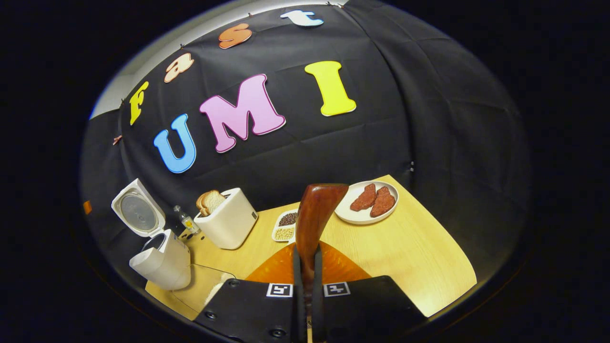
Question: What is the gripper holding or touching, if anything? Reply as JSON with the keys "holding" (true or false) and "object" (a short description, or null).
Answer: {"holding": true, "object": "reddish-brown wooden object, like a utensil handle"}

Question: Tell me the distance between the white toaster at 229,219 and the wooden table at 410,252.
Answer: about 19.8 inches

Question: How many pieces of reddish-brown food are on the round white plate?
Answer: Two

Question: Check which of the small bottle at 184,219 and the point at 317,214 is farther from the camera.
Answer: the small bottle

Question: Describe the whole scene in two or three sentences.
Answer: A light wooden table stands in front of a black curtain decorated with colourful letters. On the table are a white appliance with its lid open, a white toaster with bread in it, a small dish with compartments and a white plate of reddish-brown food. A gripper reaches in from the bottom of the view, with a reddish-brown wooden object upright between its fingers.

